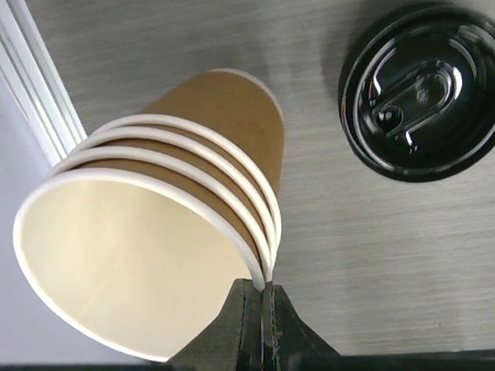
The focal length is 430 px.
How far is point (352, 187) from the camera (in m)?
0.30
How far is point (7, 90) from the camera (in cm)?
29.8
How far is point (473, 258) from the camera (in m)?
0.33
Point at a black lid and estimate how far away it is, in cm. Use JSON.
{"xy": [430, 81], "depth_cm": 23.0}
